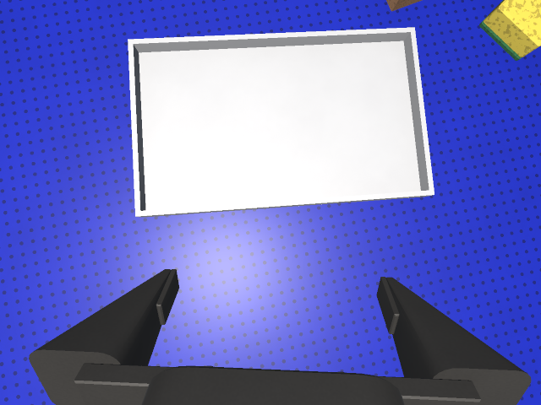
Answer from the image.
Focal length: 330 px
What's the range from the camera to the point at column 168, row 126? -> Roughly 33.9 cm.
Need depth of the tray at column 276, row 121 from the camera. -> Roughly 34.5 cm.
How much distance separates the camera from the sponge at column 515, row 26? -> Roughly 34.1 cm.
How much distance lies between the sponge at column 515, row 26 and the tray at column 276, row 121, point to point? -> Roughly 26.1 cm.
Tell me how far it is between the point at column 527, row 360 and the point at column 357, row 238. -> Roughly 21.4 cm.
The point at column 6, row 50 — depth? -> Roughly 34.0 cm.
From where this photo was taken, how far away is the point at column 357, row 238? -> Roughly 34.2 cm.
